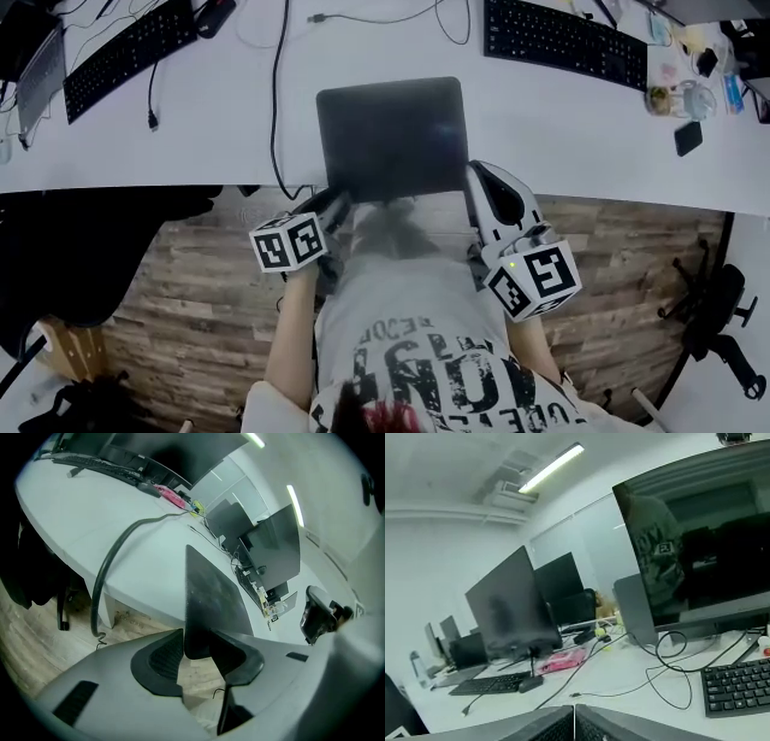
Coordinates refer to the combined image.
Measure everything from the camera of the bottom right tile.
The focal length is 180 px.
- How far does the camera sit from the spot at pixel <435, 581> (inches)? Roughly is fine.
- Roughly 94in.
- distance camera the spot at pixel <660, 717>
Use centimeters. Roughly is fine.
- Close to 25cm.
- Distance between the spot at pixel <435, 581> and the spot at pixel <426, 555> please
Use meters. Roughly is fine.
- Somewhere around 0.46m.
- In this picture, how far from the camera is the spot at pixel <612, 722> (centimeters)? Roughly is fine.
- 7cm or so.
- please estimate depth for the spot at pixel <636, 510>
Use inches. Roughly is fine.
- Approximately 15in.
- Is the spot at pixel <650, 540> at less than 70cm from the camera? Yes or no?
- yes
